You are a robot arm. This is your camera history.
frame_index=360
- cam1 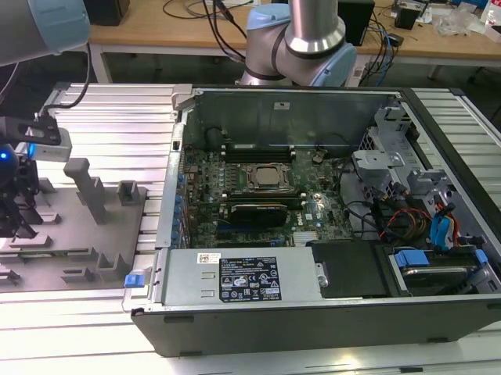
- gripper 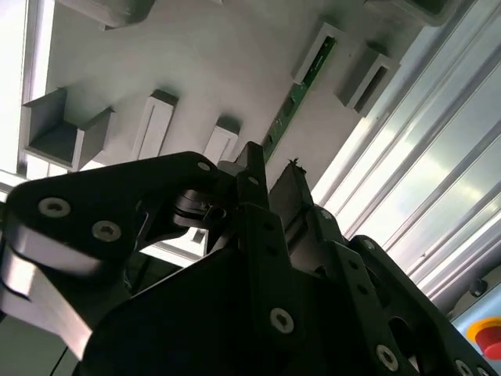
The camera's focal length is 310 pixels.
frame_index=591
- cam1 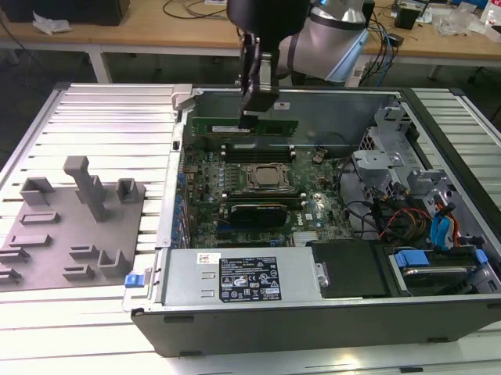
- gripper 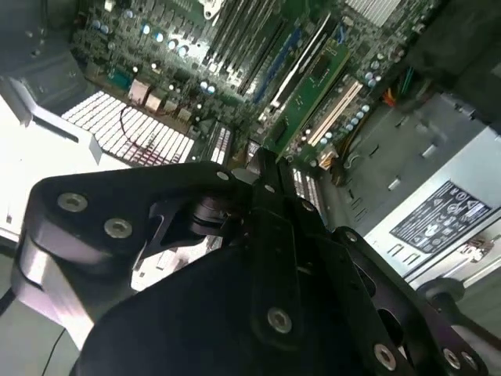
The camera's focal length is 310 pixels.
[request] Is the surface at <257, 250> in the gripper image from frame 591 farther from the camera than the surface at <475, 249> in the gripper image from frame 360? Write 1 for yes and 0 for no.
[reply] 0
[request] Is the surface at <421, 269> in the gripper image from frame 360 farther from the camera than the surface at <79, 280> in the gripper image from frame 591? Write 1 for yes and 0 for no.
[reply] 1
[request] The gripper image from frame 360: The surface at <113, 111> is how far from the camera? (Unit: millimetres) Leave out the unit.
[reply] 220
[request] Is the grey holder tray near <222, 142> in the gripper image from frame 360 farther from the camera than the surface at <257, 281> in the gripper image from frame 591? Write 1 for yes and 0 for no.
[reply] 1
